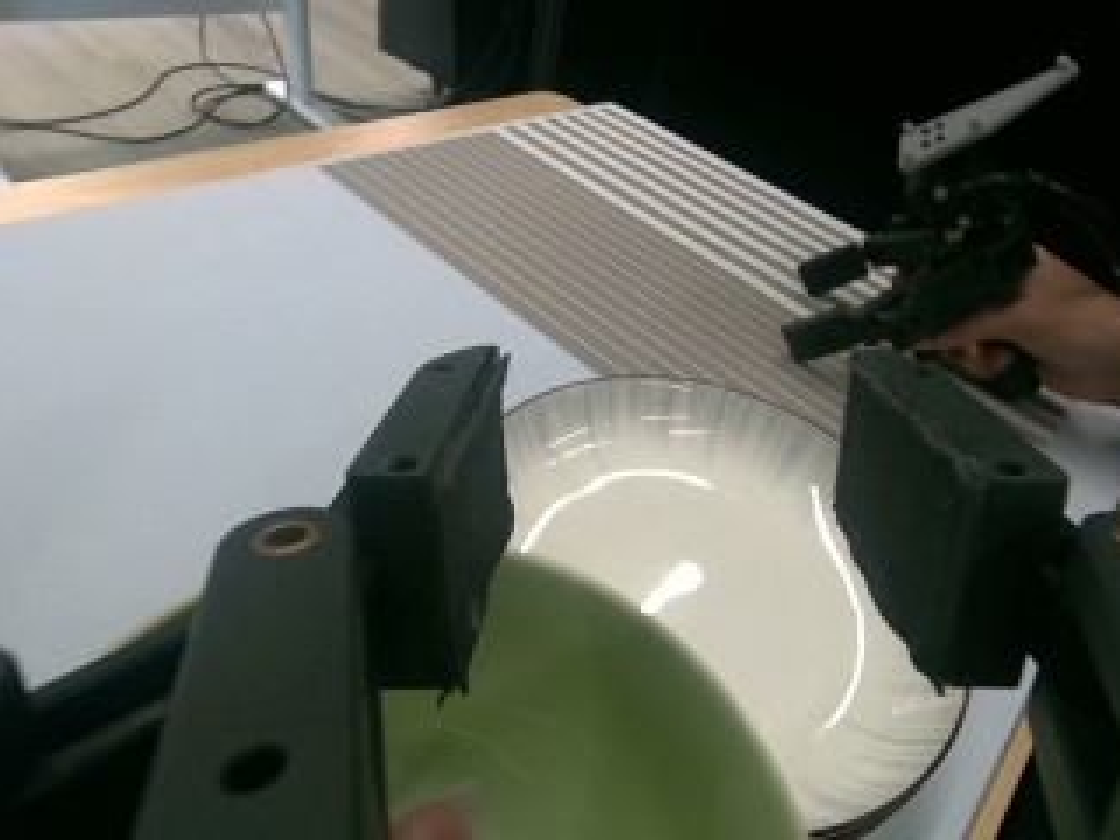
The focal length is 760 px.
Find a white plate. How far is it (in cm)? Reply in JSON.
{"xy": [708, 540], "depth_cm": 30.7}
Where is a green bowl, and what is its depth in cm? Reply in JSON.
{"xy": [586, 743], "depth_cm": 15.5}
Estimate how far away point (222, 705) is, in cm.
5.4
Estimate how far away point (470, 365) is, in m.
0.102
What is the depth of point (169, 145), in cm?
175.9
